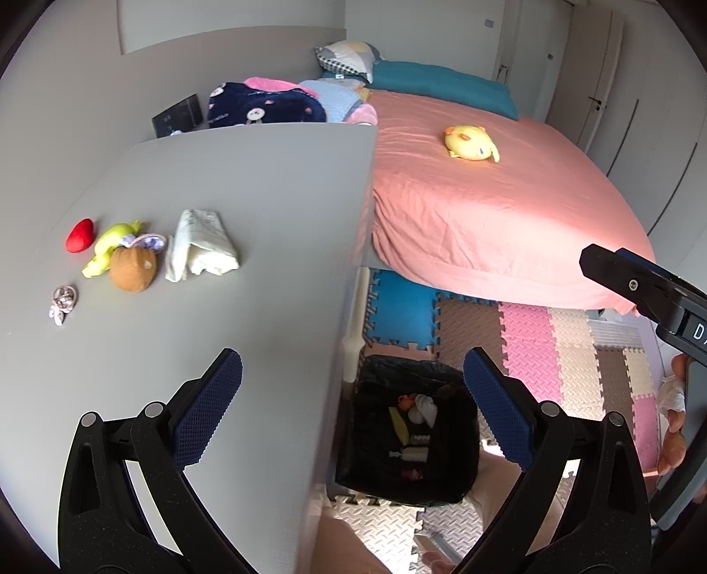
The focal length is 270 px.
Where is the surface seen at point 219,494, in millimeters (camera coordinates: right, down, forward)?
(-71, 111, 97)

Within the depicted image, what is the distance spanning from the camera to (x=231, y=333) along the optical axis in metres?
0.157

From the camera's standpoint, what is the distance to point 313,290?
179mm

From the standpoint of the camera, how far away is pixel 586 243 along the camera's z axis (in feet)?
2.386

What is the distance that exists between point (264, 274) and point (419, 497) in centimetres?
63.2

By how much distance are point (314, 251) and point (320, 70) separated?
6.150ft

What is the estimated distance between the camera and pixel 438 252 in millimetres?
887

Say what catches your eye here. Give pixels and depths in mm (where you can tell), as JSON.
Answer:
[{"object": "grey desk", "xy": [248, 186], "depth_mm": 254}, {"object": "folded white cloth", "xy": [201, 245], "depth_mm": 161}, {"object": "yellow-green toy", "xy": [108, 247]}, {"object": "brown plush", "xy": [132, 269], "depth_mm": 150}, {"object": "small crumpled scrap", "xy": [63, 300]}, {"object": "black-lined trash bin", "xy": [397, 366], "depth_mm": 693}]

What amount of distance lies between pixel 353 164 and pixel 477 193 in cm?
62.7

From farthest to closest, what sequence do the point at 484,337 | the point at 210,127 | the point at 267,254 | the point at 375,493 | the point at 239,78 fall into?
the point at 484,337 → the point at 239,78 → the point at 210,127 → the point at 375,493 → the point at 267,254

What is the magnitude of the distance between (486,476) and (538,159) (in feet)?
4.372

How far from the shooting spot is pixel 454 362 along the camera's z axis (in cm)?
90.8

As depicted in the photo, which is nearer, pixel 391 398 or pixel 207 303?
pixel 207 303

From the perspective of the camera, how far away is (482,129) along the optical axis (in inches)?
34.67

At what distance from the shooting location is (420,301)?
1073 mm

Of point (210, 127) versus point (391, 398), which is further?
point (391, 398)

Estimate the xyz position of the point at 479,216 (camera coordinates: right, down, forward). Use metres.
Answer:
(0.383, -0.205, 0.762)

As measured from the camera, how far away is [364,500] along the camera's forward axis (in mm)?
611
